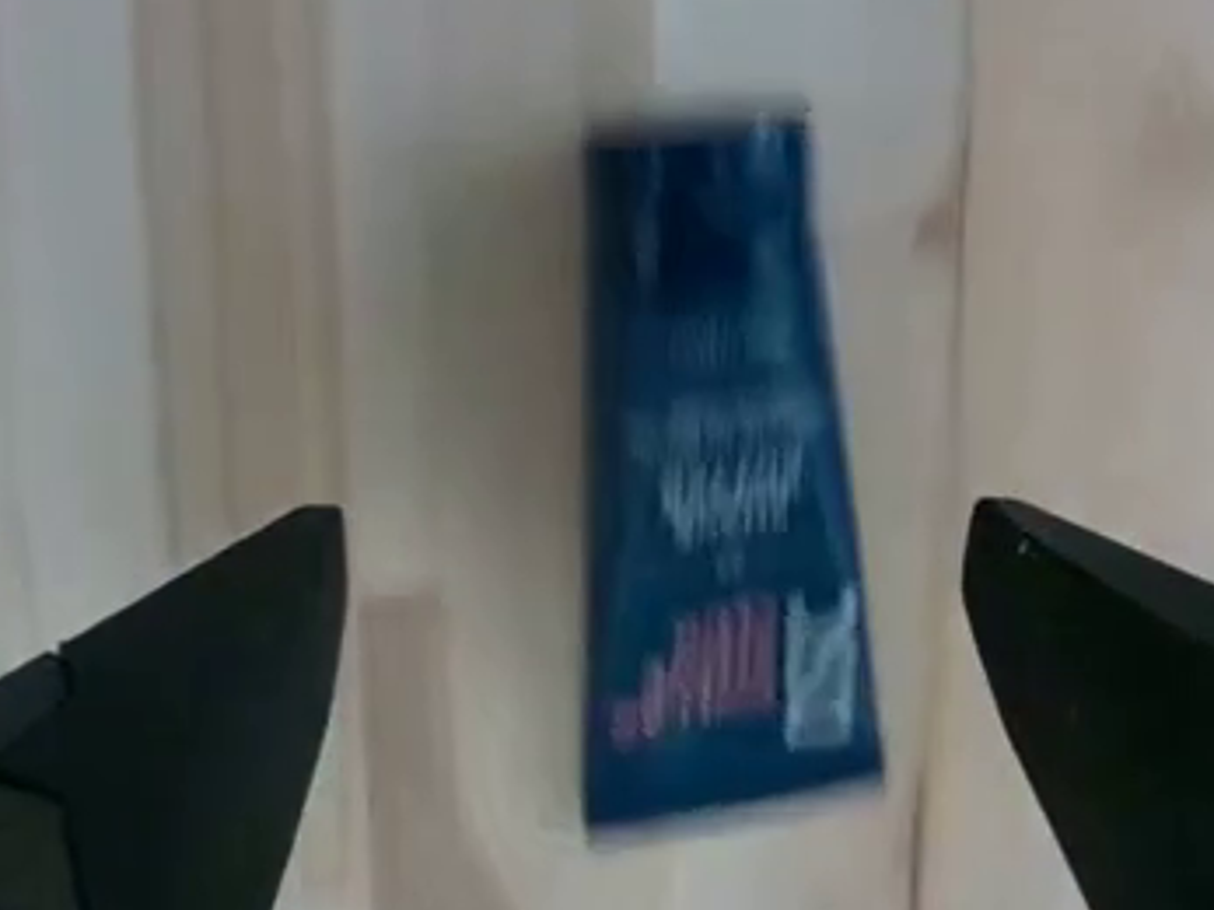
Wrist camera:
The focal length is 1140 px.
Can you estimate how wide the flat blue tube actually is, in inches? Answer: 1.3 inches
